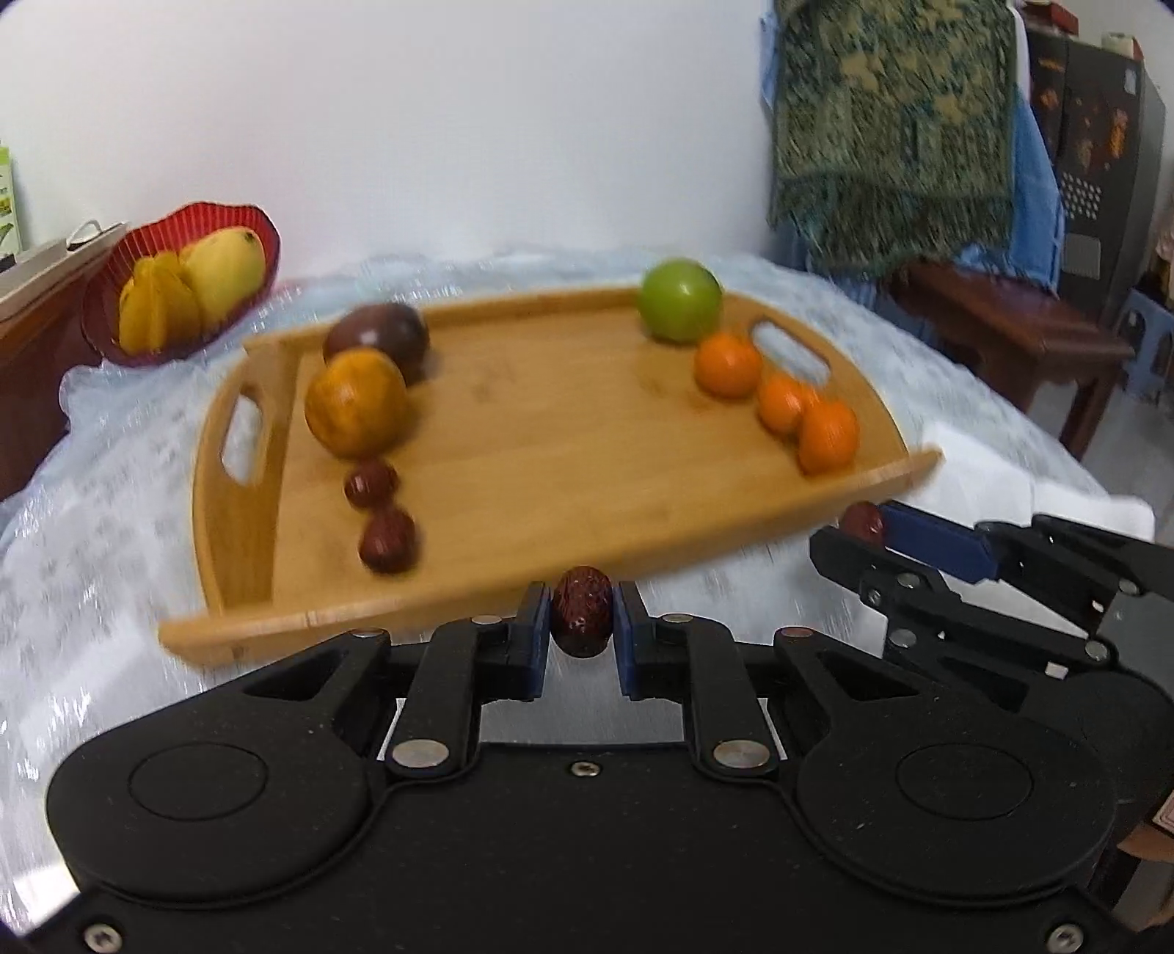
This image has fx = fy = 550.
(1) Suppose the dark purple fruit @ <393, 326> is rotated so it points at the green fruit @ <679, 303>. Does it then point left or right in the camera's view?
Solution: right
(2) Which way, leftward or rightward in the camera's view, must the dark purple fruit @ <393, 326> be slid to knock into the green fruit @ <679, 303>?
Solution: rightward
